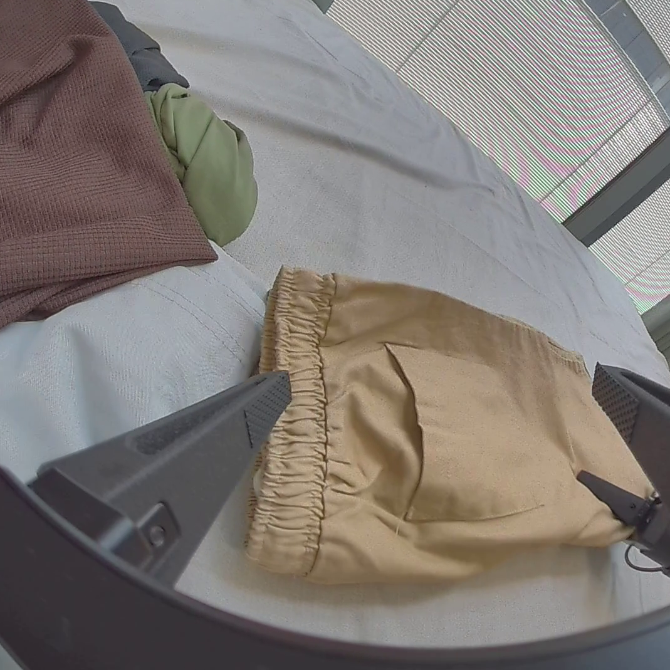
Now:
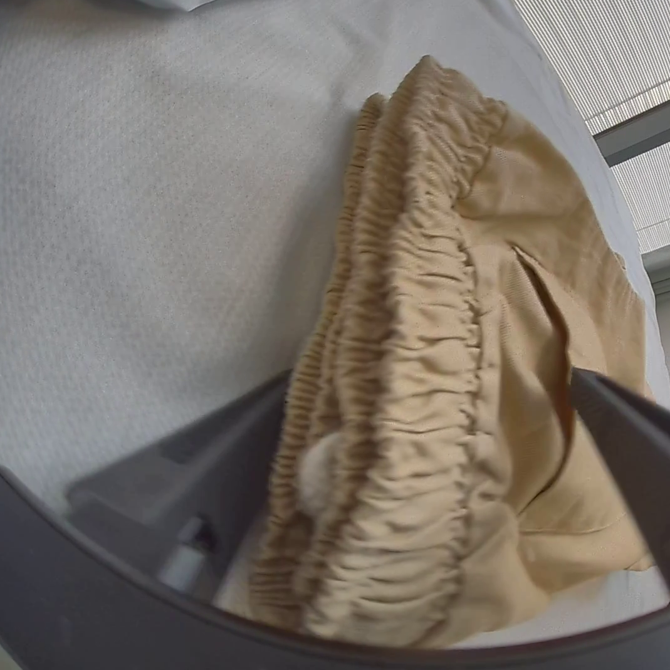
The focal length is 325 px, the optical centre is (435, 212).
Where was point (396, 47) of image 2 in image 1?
hidden
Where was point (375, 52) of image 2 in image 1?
hidden
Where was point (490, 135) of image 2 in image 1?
moved
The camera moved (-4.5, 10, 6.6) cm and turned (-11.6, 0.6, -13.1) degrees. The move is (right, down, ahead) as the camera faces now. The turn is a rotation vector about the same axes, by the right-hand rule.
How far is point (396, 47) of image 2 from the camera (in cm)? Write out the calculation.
Match in image 1: hidden, so can't triangulate
Depth by eye ~ 17.2 cm
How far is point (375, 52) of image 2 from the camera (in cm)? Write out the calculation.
Match in image 1: hidden, so can't triangulate
Depth by eye ~ 15.5 cm
